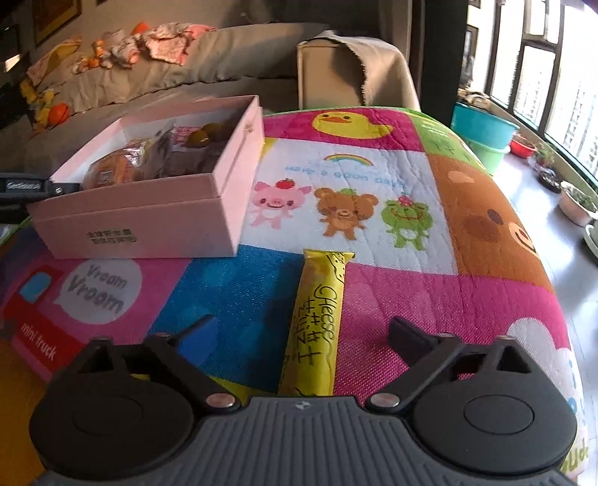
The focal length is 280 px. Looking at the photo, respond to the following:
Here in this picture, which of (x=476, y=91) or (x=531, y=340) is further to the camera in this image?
(x=476, y=91)

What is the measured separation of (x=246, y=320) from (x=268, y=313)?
0.014 meters

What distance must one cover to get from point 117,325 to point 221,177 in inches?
4.74

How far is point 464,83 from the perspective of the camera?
2.633 metres

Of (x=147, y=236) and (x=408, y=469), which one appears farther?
(x=147, y=236)

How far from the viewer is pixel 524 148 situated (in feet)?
5.478

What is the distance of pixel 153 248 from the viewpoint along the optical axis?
0.189 meters

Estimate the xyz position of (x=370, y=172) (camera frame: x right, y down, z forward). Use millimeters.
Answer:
(71, -84, 280)

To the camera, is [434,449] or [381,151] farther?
[381,151]

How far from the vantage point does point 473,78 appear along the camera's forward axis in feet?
8.478

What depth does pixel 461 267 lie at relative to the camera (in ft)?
0.599

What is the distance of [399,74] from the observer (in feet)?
1.685

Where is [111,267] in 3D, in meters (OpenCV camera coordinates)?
(-0.156, 0.013, 0.188)

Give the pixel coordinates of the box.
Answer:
[149,221]

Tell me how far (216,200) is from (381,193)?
157 millimetres

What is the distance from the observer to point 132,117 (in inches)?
11.15

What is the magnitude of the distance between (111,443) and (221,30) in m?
1.443

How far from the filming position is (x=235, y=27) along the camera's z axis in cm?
95.3
